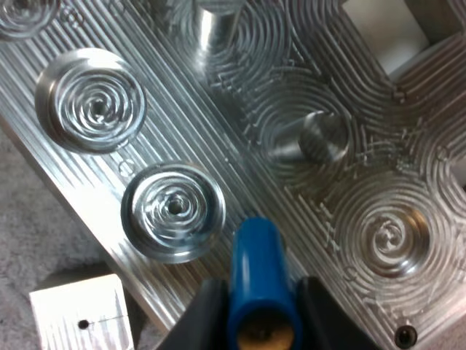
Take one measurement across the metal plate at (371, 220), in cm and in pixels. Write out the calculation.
Real size ≈ 16.7 cm
Opposite edges: (39, 174), (451, 174)
Apparent size = 451 - 39 = 412 px
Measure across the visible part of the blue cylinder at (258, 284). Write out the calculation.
Real size ≈ 1.5 cm
Opposite edges: (231, 284), (290, 284)
Apparent size = 290 - 231 = 59 px
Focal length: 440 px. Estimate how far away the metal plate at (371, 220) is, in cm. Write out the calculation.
Distance from the camera = focal length × real size / apparent size = 440 × 16.7 / 412 = 17.8 cm
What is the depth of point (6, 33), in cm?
16.7
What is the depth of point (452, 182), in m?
0.189
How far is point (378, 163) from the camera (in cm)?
18.5
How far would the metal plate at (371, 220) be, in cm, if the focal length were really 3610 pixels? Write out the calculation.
Distance from the camera = focal length × real size / apparent size = 3610 × 16.7 / 412 = 146.3 cm
